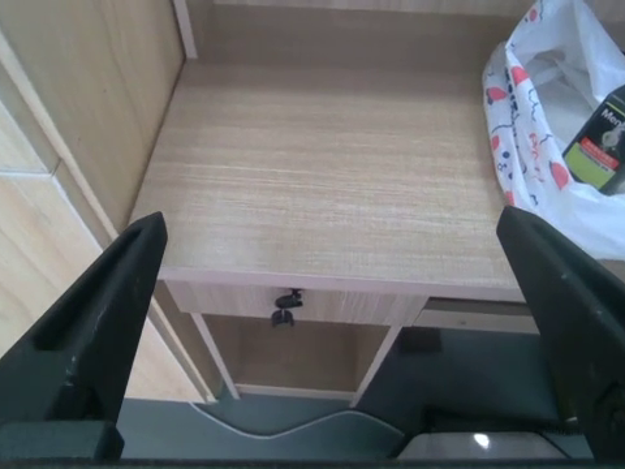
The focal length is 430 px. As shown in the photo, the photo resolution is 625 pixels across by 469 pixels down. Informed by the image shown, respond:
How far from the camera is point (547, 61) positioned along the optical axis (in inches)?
22.20

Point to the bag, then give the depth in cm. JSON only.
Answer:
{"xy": [551, 196], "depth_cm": 39.8}

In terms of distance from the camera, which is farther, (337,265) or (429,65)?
(429,65)

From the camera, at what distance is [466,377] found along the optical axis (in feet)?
3.50

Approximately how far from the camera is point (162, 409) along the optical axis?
975mm

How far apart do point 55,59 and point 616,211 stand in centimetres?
44.8

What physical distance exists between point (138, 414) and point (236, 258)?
76.7cm

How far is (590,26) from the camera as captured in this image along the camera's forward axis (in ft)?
1.68

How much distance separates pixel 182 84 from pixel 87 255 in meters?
0.26

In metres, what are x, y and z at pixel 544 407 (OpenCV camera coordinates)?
(0.554, 0.413, 1.037)

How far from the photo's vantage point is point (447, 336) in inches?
44.41

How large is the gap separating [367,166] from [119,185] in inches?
10.22

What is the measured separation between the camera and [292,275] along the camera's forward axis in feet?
1.30

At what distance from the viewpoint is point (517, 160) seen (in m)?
0.43

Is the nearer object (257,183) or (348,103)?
(257,183)

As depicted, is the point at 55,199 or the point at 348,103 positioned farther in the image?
the point at 348,103

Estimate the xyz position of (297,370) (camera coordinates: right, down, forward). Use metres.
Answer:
(-0.033, 0.294, 0.915)

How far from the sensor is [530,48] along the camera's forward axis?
1.794 feet
